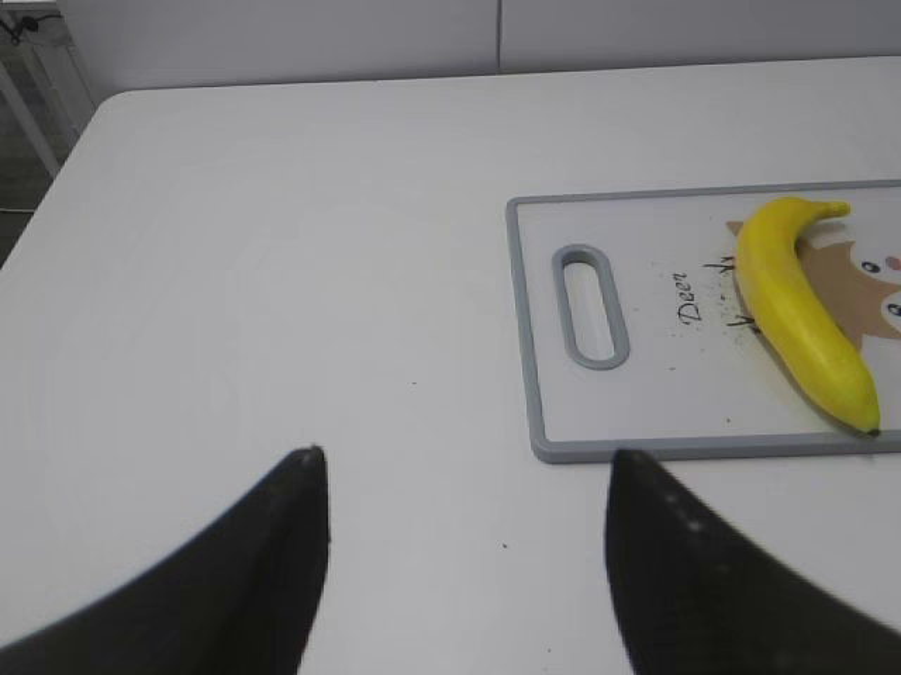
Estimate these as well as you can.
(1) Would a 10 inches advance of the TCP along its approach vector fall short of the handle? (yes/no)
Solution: yes
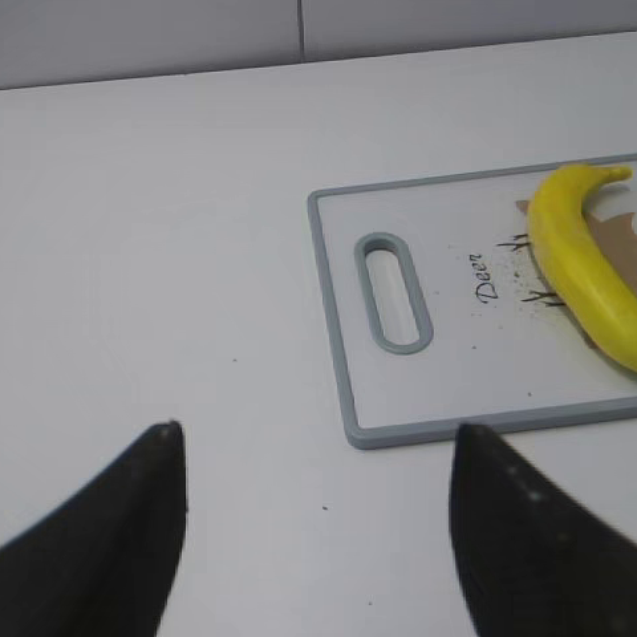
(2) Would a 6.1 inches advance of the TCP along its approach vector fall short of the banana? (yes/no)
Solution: yes
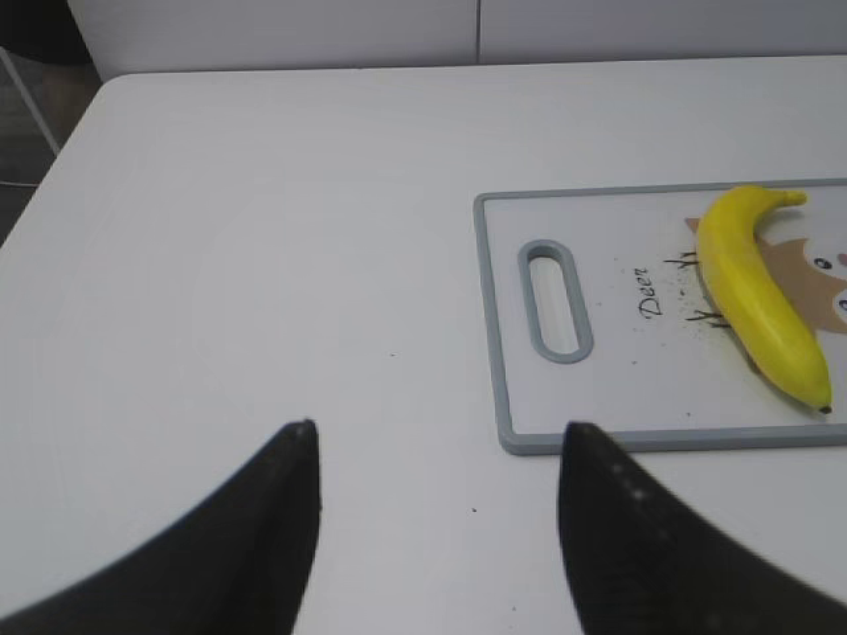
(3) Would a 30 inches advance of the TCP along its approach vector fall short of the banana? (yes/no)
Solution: no
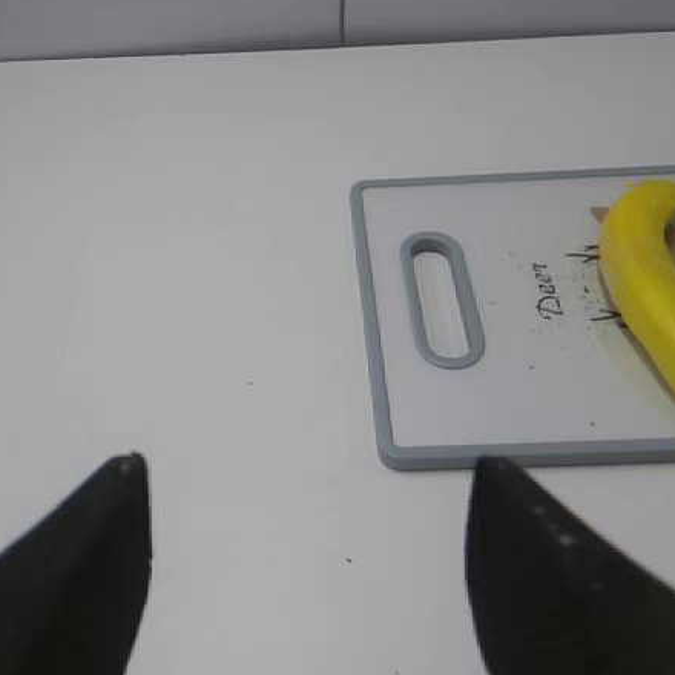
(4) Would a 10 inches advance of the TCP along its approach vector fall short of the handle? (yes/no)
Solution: yes
